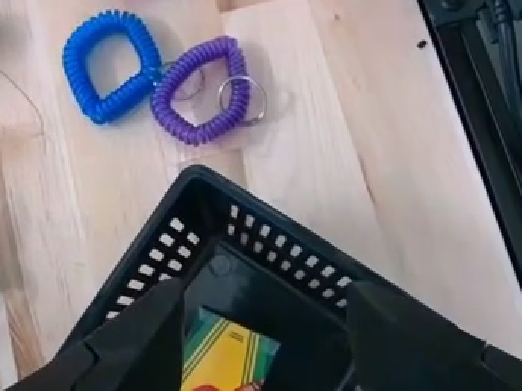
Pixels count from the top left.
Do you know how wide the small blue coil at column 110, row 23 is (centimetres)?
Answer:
It measures about 4.5 cm.
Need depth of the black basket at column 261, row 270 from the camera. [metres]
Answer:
Close to 0.218 m.
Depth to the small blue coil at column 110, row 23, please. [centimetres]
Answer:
Depth: 24.1 cm.
